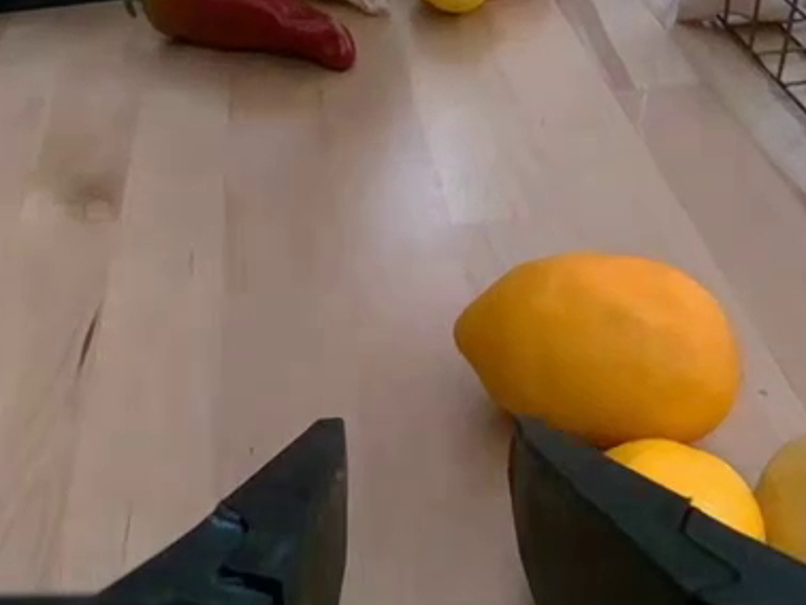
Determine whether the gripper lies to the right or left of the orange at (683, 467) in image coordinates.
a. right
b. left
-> b
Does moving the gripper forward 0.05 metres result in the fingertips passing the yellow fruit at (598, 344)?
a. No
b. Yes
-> a
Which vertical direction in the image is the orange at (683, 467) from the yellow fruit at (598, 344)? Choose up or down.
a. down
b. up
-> a
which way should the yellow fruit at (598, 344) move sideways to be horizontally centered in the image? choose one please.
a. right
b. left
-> b
